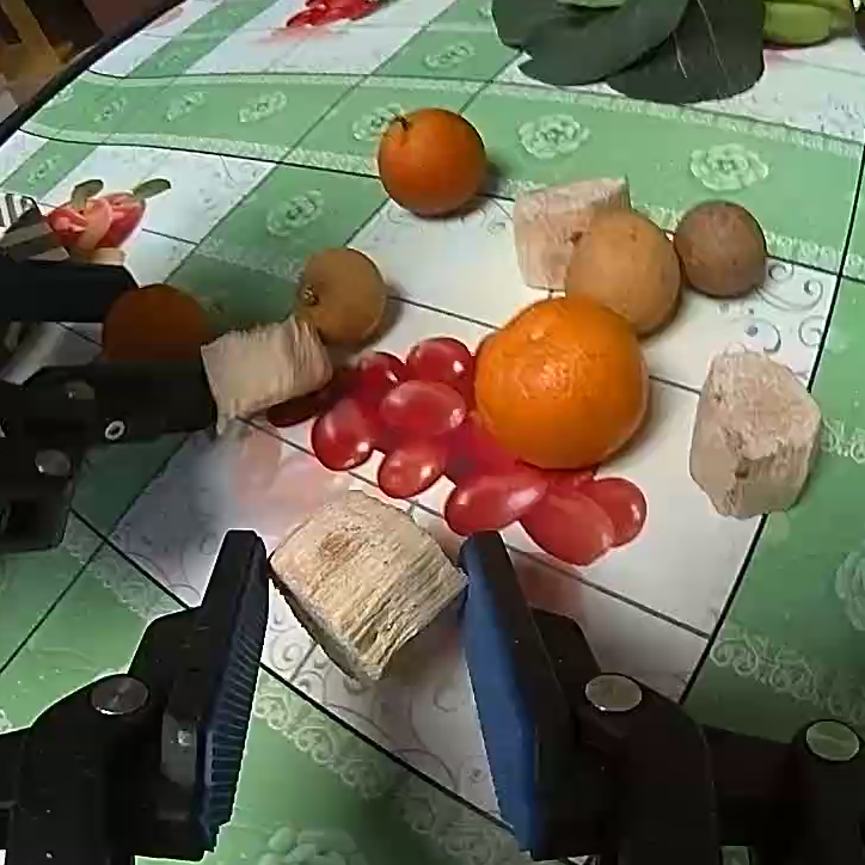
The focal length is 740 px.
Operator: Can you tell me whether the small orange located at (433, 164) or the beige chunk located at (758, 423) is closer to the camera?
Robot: the beige chunk
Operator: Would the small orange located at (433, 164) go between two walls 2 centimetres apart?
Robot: no
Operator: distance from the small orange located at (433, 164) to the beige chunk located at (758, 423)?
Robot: 11.7 centimetres
